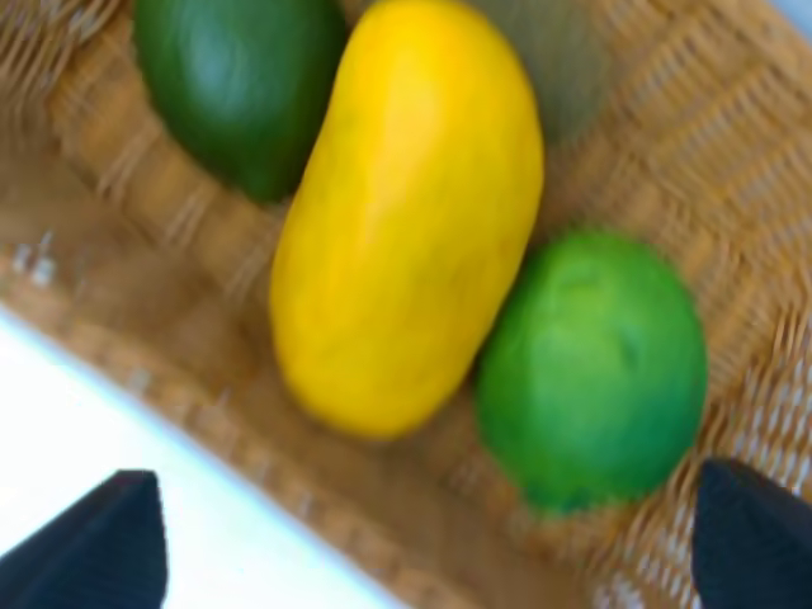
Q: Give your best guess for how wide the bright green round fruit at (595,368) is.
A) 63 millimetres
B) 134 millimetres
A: A
